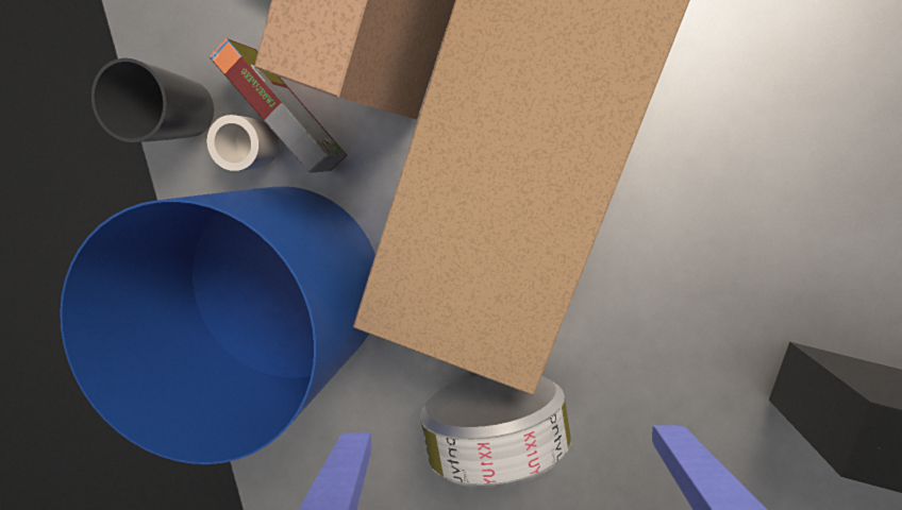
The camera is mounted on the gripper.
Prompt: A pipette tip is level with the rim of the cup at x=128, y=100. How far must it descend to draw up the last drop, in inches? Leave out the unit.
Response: 2.1

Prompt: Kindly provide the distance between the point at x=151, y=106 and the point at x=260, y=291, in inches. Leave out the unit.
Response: 5.4

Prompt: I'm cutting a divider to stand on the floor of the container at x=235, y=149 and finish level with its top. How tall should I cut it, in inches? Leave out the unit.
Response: 1.0

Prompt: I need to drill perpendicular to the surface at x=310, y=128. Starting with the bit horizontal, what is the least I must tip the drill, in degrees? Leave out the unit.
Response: 1

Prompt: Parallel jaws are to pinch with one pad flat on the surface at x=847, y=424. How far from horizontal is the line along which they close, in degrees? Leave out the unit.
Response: 0

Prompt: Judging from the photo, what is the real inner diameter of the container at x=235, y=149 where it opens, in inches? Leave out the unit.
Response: 0.9

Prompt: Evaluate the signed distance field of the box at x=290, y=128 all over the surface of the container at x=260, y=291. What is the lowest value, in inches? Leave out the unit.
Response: 0.7

